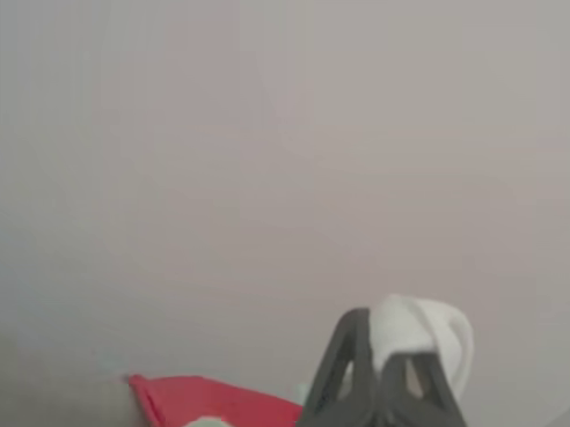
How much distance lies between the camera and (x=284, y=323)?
0.481 m

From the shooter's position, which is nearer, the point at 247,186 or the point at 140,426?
the point at 140,426

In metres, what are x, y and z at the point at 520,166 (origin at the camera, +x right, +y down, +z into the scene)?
(0.179, -0.037, 0.415)

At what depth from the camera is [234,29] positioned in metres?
0.354

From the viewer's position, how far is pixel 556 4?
1.162 feet

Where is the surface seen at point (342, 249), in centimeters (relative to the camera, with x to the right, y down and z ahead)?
(4.5, 2.8, 44.3)

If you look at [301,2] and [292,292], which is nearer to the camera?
[301,2]

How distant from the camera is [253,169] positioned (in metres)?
0.404

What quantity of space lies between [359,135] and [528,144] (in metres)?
0.130

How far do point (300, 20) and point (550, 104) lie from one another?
0.621ft

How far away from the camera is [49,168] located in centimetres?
39.8

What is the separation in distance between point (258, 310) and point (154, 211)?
11.9 centimetres

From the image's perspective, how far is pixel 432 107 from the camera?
1.271 ft

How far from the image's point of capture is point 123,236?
42.7 centimetres

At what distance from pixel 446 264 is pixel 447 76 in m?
0.160

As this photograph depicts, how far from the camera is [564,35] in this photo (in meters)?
0.365

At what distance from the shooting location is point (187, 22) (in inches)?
13.82

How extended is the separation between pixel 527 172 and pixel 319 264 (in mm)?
178

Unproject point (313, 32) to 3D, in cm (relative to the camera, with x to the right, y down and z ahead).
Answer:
(1.8, -11.2, 35.8)

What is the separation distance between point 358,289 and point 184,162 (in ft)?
0.565
